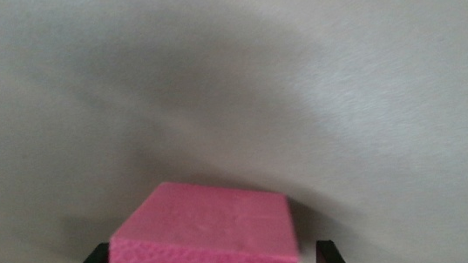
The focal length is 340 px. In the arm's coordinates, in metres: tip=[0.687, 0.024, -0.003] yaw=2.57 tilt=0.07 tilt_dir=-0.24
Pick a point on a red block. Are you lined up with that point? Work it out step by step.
Red block: pixel (207, 262)
Where the gripper would land: (217, 245)
Offset right in the picture: about 0.005 m (measured in the arm's xy plane; from this camera angle, the point appears left of the landing spot)
Offset up in the picture: about 0.026 m (measured in the arm's xy plane; from this camera angle, the point appears below the landing spot)
Picture right, in the arm's axes = (cos(yaw), sin(yaw)) = (cos(2.57), sin(2.57)) = (-0.841, 0.541)
Picture up, in the arm's axes = (-sin(yaw), cos(yaw)) = (-0.541, -0.841)
Move = offset right * picture right + offset up * picture up = 0.005 * (-0.841, 0.541) + 0.026 * (-0.541, -0.841) = (-0.018, -0.019) m
Goal = tip + move = (0.687, 0.024) + (-0.018, -0.019) = (0.669, 0.005) m
Distance to move = sqrt((-0.018)^2 + (-0.019)^2) = 0.026 m
Lined up (within 0.02 m)? 0.026 >= 0.02, so no
